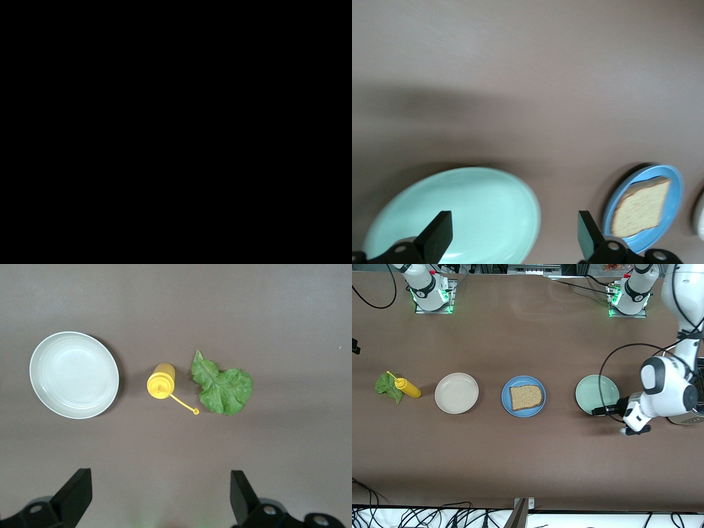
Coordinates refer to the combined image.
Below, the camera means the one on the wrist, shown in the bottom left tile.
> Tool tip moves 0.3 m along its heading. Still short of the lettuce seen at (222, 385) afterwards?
yes
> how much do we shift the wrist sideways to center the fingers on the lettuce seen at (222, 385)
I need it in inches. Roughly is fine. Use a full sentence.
The arm's lateral step to align the jaws with the lettuce seen at (222, 385) is 4 in right.
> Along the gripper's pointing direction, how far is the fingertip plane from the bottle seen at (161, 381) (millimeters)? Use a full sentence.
In the pointing direction, the distance still to close between the jaws and the bottle seen at (161, 381) is 240 mm.
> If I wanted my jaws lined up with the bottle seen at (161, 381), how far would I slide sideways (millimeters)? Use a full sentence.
Measured left/right from the fingertips, the bottle seen at (161, 381) sits 15 mm left.
